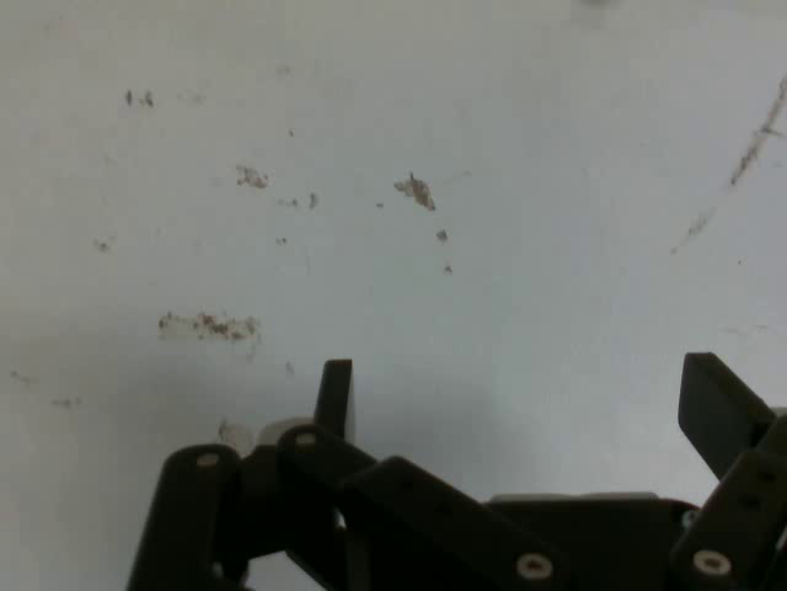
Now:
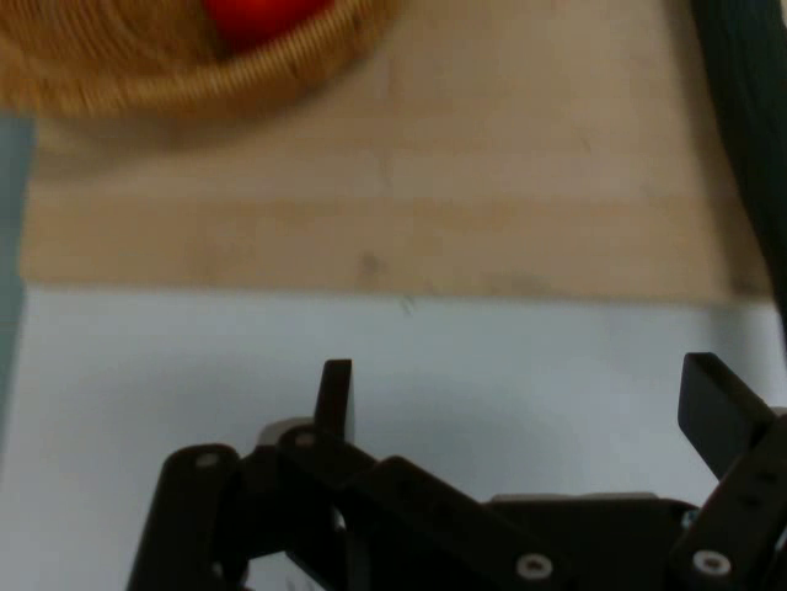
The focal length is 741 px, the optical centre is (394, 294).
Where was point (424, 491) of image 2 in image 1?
on the gripper
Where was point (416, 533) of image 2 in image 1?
on the gripper
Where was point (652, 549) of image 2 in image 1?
on the gripper
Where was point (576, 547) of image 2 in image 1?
on the gripper
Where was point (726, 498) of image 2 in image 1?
on the gripper
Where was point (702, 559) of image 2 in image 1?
on the gripper
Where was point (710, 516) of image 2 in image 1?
on the gripper
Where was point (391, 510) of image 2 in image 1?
on the gripper
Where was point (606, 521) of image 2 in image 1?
on the gripper
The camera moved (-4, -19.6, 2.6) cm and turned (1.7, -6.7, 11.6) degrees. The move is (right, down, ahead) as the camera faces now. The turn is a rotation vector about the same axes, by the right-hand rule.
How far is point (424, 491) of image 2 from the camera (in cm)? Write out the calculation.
Match in image 1: it moves with the camera, so can't triangulate
Depth ≈ 11.3 cm
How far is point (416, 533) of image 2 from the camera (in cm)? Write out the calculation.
Match in image 1: it moves with the camera, so can't triangulate
Depth ≈ 10.6 cm
